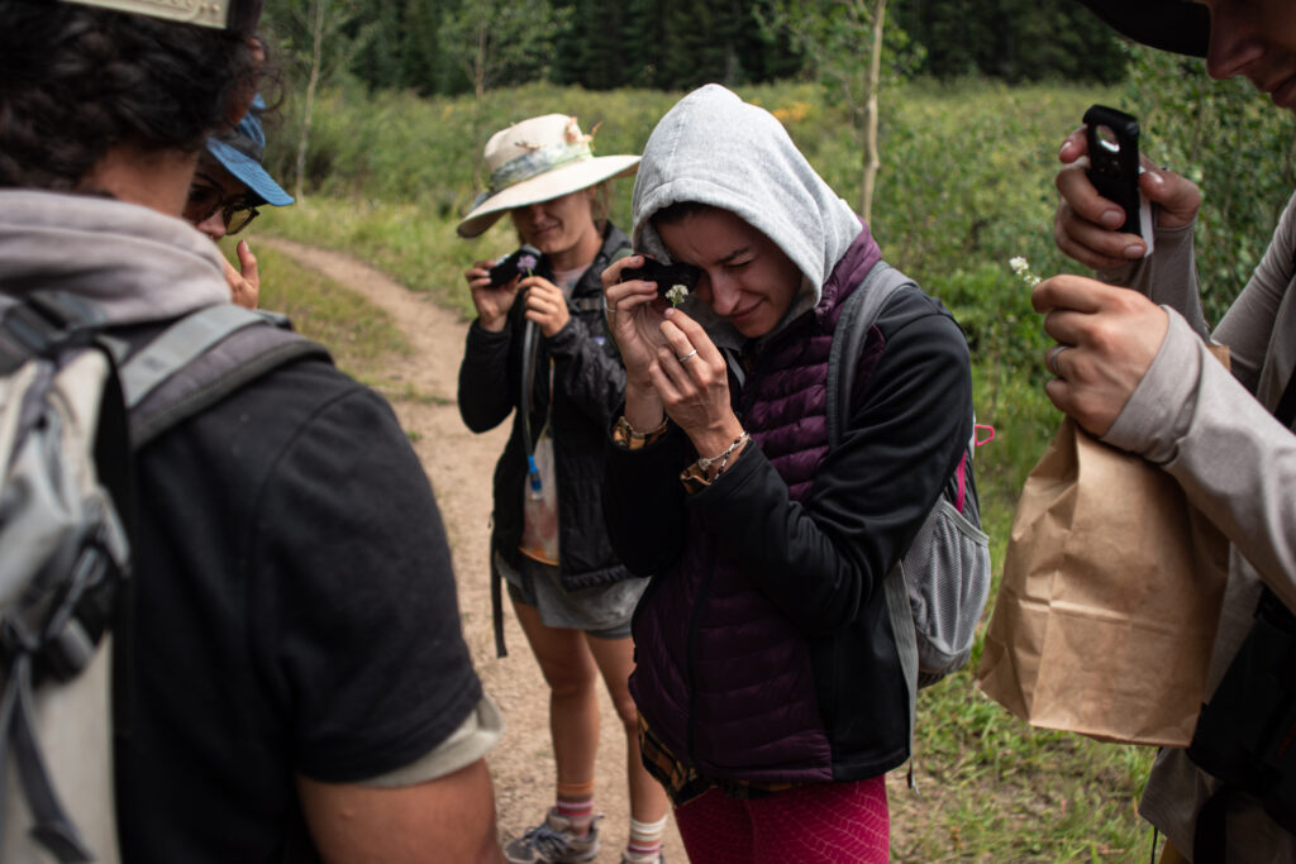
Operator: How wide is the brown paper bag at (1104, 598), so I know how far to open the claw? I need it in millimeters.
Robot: Probably around 208 mm.
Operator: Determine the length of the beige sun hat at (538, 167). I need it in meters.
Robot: Maybe 0.331 m.
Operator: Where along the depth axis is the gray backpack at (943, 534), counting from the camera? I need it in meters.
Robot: I'd say 1.547 m.
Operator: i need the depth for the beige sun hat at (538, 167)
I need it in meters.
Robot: Its depth is about 2.352 m.
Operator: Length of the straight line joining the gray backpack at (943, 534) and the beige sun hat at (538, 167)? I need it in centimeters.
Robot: Estimated: 112.0 cm.
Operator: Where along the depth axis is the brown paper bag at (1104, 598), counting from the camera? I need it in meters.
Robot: 1.250 m, roughly.
